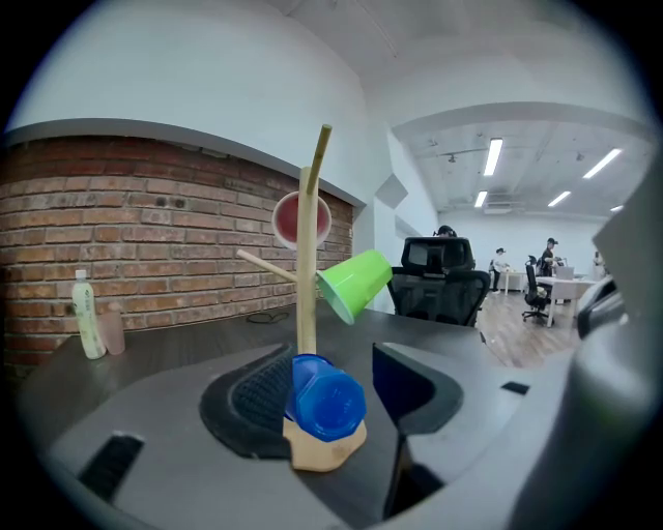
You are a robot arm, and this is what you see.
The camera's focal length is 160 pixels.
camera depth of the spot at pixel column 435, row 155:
2.398 meters
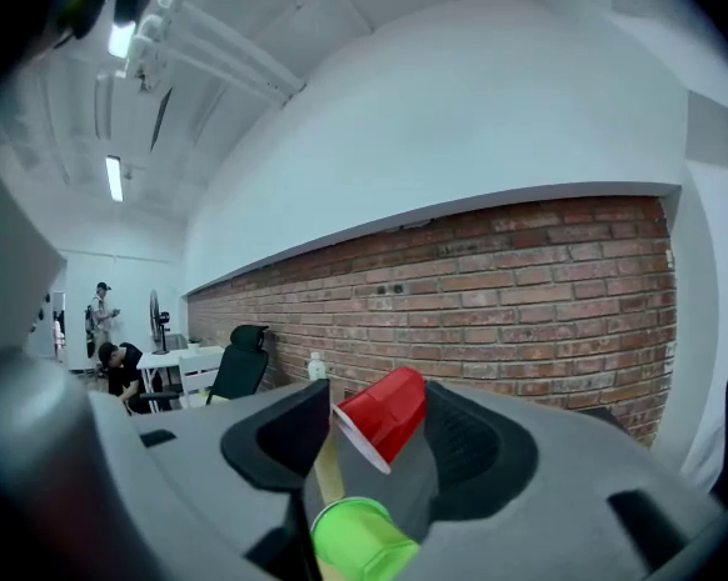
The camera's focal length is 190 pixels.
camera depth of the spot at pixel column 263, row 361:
0.919 meters
